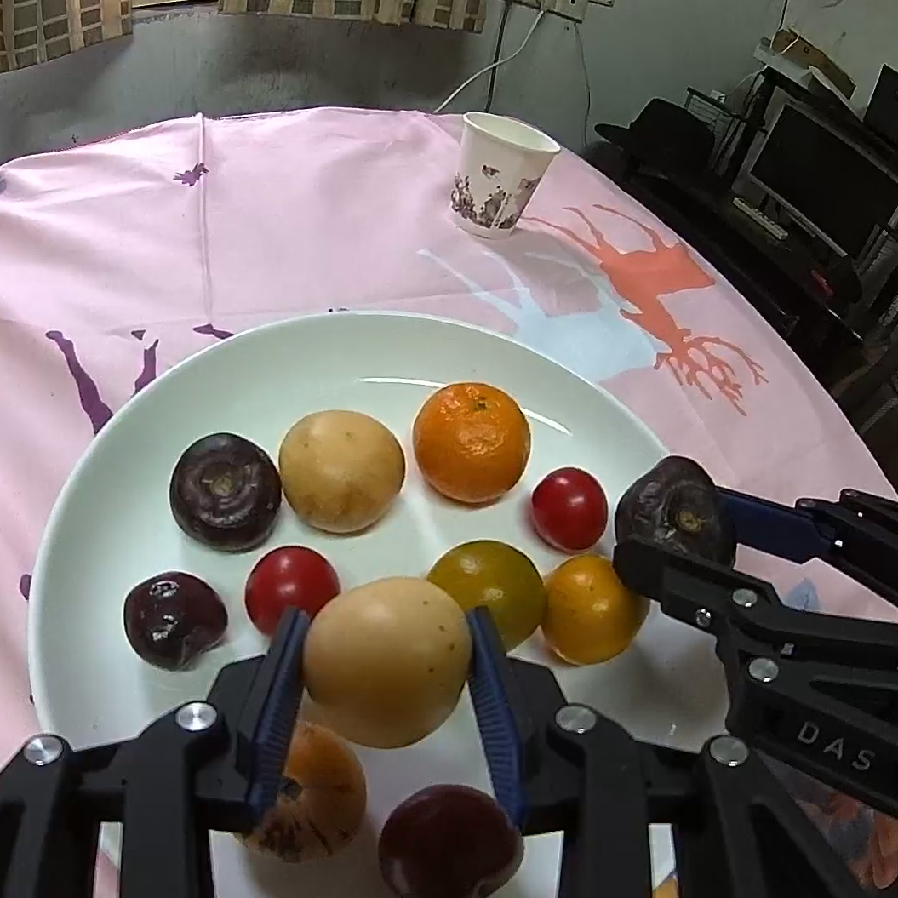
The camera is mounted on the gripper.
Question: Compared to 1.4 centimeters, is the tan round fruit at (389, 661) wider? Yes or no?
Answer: yes

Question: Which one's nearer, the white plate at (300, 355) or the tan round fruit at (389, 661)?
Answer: the tan round fruit

